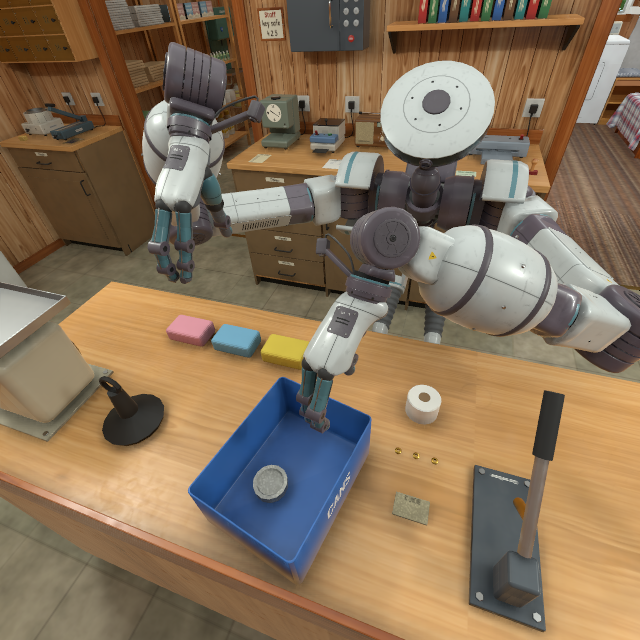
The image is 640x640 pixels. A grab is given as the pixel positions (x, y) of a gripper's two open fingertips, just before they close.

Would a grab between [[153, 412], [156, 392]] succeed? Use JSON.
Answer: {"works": false, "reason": "finger_hits_object"}

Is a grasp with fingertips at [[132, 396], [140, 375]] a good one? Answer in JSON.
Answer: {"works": false, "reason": "slips"}

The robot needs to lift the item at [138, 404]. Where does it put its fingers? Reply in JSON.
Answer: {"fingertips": [[102, 394], [123, 381]]}

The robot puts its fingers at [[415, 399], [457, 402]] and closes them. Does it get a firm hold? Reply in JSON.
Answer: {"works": false, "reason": "finger_hits_object"}

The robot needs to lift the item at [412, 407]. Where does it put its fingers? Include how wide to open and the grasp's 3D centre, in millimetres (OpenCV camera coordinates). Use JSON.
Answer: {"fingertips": [[401, 400], [443, 412]], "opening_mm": 88, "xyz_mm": [216, 182, 771]}

